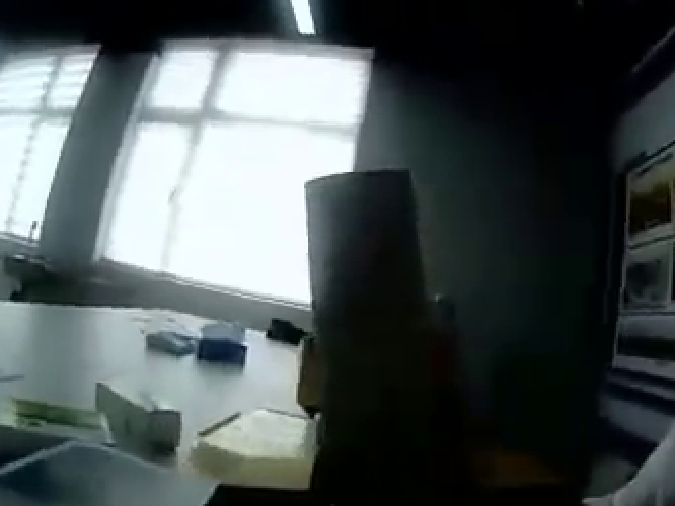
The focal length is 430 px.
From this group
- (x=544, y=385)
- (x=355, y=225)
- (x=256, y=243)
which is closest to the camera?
(x=355, y=225)

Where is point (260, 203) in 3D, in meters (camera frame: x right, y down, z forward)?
(-0.482, -0.304, 2.631)

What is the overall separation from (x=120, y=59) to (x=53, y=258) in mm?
1632

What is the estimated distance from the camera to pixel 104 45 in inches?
117.41

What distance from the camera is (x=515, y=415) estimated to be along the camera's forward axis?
2162mm

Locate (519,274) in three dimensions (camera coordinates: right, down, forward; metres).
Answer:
(1.021, 0.123, 2.262)

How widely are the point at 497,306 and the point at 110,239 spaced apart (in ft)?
8.502

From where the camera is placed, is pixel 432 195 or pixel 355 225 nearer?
pixel 355 225

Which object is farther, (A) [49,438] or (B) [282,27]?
(B) [282,27]

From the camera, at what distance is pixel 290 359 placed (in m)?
1.370

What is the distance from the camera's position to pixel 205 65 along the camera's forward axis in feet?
9.346

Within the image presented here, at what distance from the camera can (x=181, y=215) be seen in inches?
106.10

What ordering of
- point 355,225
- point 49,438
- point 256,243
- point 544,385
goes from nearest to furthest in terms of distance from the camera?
point 355,225
point 49,438
point 544,385
point 256,243

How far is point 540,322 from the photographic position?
2.206 metres

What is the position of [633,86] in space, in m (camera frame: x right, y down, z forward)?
(1.613, -0.946, 1.835)

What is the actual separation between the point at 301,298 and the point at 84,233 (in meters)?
1.701

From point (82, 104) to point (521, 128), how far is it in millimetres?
3321

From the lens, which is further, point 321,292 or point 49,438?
point 49,438

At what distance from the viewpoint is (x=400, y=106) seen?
2.537 m

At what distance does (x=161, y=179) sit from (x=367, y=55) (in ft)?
5.344

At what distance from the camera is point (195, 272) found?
2626mm

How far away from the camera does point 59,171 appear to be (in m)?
2.855

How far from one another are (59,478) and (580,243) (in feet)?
8.427
